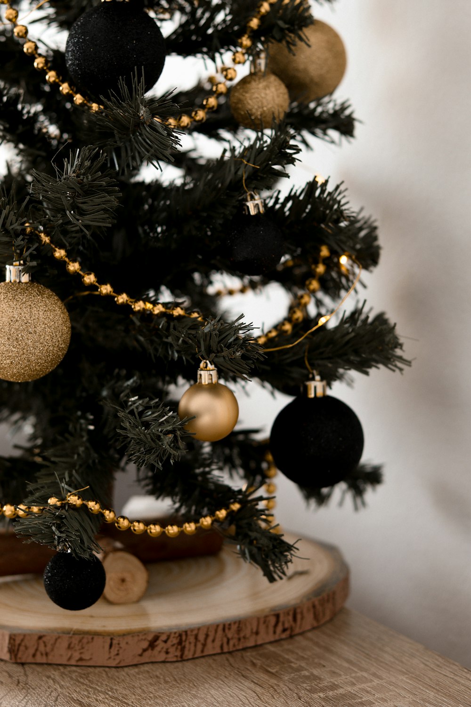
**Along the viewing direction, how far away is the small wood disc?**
73.0 centimetres.

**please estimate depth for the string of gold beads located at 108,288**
63.5 centimetres.

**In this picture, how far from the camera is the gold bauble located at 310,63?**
72.9 centimetres.

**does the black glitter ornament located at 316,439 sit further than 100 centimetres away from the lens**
No.

